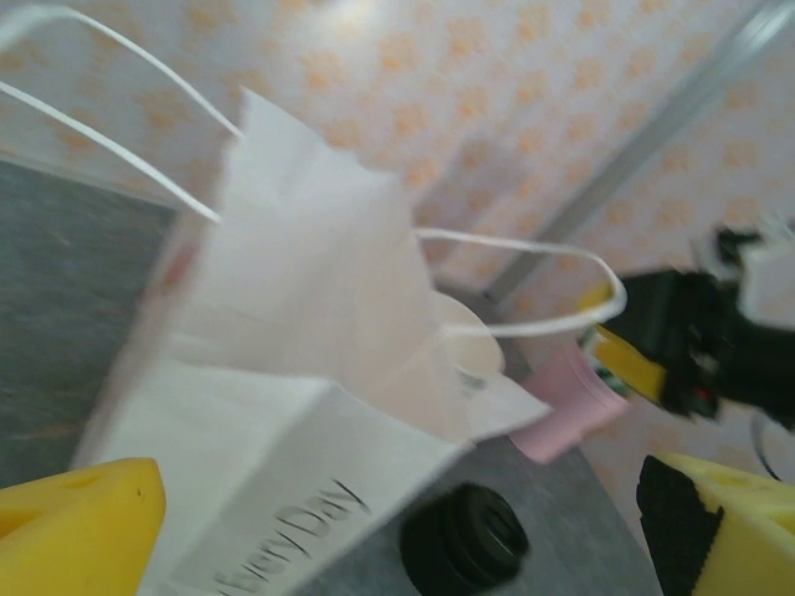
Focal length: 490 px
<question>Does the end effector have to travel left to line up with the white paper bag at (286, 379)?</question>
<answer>yes</answer>
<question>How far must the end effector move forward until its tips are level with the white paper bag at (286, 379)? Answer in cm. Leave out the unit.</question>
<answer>5.6</answer>
